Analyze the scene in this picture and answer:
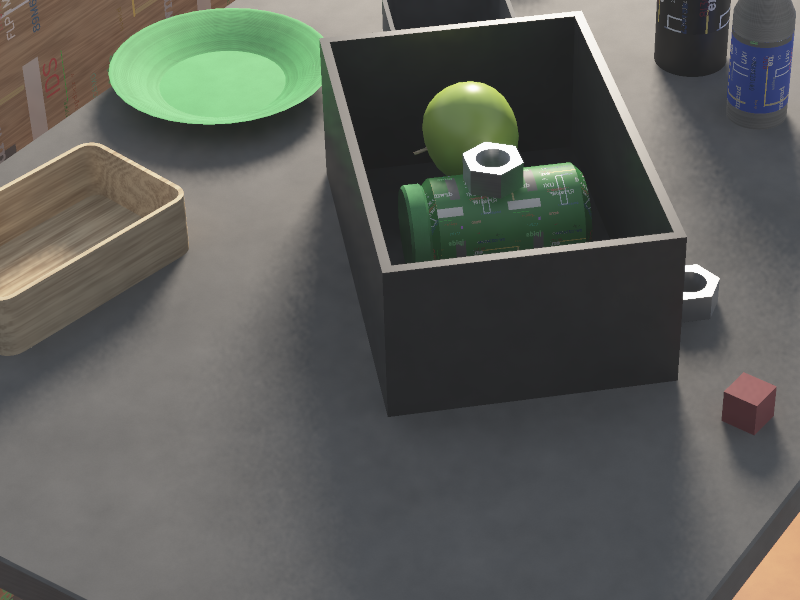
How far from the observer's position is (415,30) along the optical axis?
1651mm

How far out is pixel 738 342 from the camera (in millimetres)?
1536

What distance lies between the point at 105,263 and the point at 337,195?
0.187 metres

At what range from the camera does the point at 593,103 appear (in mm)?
1633

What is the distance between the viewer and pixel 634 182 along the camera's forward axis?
5.025 feet

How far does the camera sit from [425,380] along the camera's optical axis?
1468mm

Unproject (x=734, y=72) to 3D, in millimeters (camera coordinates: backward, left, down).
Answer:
(-1735, -263, -179)

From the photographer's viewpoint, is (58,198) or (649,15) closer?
(58,198)

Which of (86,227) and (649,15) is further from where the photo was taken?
(649,15)

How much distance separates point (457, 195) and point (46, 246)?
1.038 ft

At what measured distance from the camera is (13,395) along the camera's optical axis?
1.509 metres

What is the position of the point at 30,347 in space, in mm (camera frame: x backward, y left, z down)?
(-1551, 259, 33)

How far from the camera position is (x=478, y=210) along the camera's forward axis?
1556mm

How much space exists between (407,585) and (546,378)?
0.202 metres

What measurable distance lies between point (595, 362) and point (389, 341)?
144mm

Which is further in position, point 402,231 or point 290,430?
point 402,231

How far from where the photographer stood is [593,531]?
4.552ft
